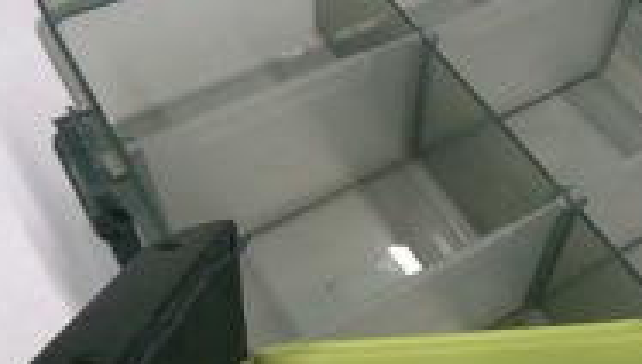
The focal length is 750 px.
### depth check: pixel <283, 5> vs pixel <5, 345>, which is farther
Pixel <283, 5>

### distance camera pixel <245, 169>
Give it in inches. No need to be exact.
6 inches

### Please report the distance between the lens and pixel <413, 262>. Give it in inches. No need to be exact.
7 inches

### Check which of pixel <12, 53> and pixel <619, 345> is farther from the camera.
Pixel <12, 53>

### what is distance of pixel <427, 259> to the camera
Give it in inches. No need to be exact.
7 inches

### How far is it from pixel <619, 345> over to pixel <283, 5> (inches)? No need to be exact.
5 inches

